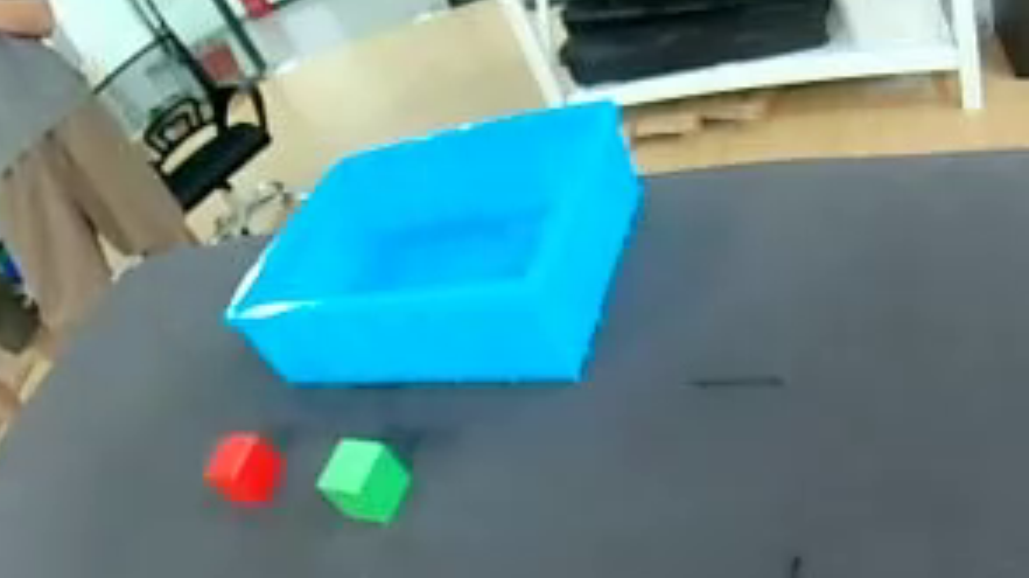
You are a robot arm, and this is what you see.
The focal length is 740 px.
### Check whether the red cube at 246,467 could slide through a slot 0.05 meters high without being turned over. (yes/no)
Yes

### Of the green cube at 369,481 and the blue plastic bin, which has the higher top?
The blue plastic bin is taller.

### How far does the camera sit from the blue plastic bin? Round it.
Roughly 0.49 meters.

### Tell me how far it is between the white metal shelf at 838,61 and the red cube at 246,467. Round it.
Around 1.68 meters.

